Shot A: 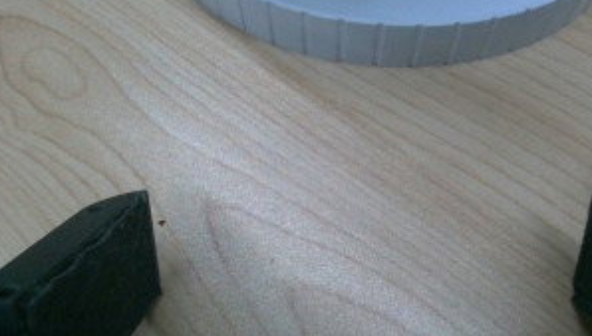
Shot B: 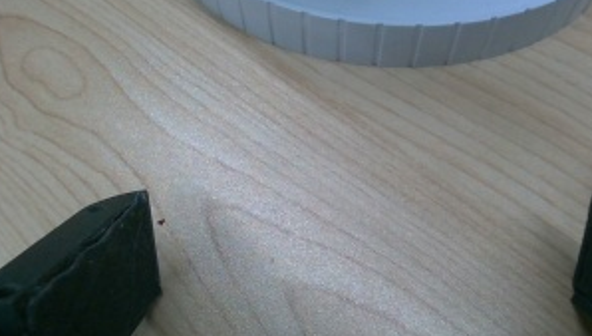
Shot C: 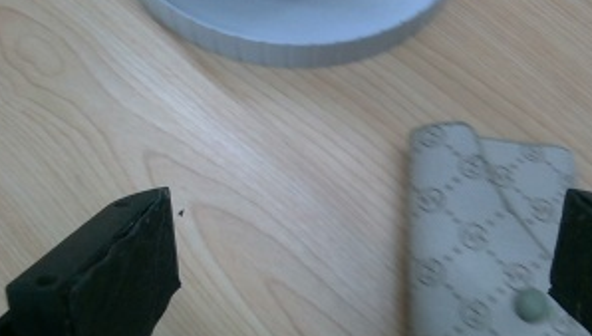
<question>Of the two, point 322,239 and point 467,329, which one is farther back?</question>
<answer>point 322,239</answer>
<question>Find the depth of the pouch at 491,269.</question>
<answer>13 cm</answer>
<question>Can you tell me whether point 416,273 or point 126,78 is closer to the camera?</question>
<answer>point 416,273</answer>
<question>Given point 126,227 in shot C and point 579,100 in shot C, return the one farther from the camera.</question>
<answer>point 579,100 in shot C</answer>
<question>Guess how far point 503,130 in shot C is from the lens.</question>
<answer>18 cm</answer>
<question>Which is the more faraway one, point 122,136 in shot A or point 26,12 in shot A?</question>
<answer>point 26,12 in shot A</answer>
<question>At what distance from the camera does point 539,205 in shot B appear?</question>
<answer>10 cm</answer>
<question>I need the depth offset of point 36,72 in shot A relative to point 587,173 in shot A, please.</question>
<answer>3 cm</answer>
